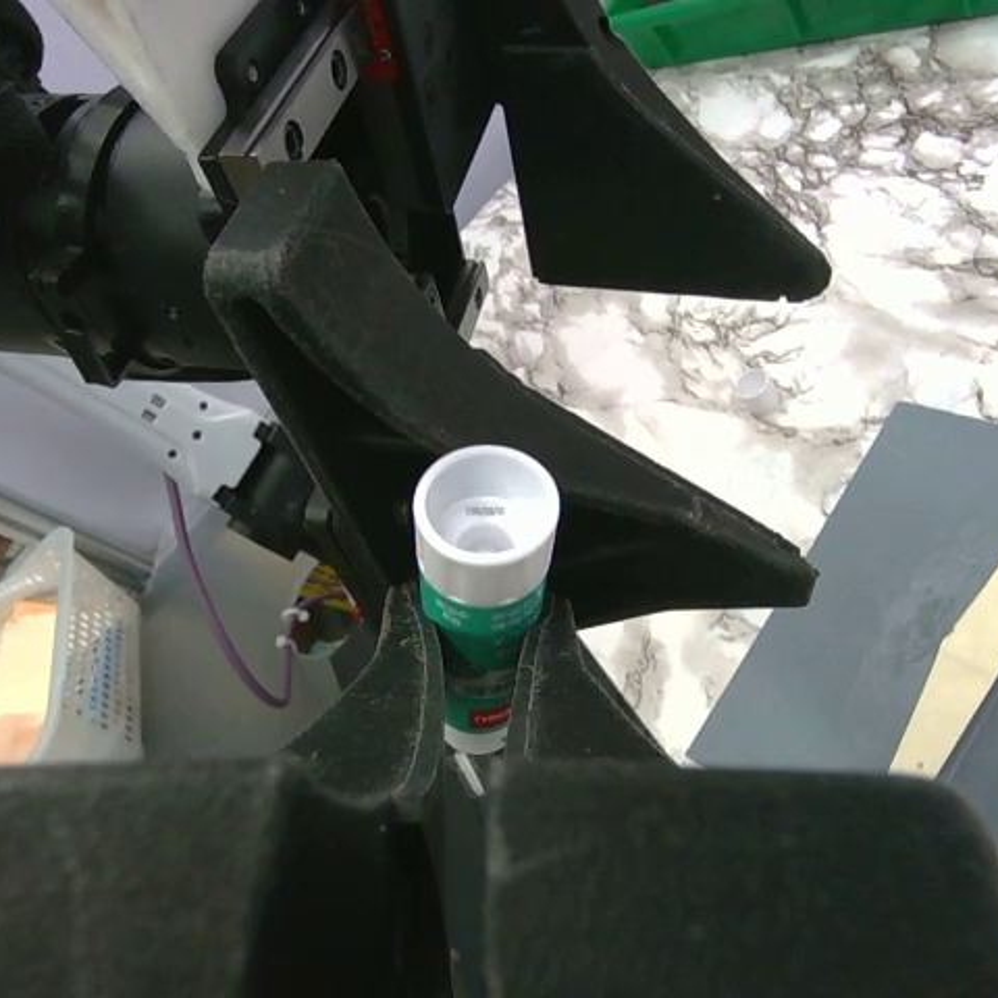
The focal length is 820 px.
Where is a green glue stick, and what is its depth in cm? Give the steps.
Pixel: (481, 566)
Edges: (418, 588), (541, 610)
Apparent size = sqrt((541 - 418)**2 + (610 - 588)**2) = 125 px
Physical size ~ 1.8 cm
Distance from the camera = focal length * physical size / apparent size = 820 * 1.8 / 125 = 11.8 cm
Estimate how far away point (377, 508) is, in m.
0.131
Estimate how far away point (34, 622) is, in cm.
77.4
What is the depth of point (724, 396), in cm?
51.0
